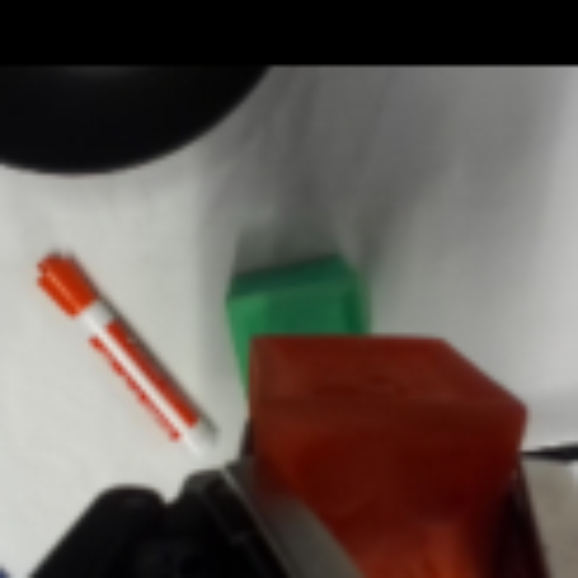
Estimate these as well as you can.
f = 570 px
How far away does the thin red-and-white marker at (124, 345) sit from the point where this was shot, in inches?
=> 10.3 inches
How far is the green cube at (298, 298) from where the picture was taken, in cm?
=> 22.4 centimetres
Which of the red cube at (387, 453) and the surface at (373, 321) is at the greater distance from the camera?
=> the surface at (373, 321)
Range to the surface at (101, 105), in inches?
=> 9.6 inches
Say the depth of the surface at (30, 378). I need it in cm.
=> 27.5 centimetres
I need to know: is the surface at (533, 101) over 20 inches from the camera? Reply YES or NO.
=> NO
